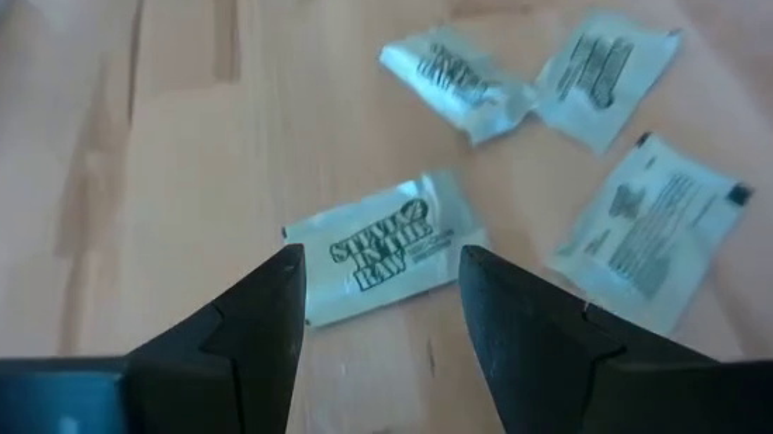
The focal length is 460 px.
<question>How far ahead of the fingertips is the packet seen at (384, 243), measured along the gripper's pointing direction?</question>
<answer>0.029 meters</answer>
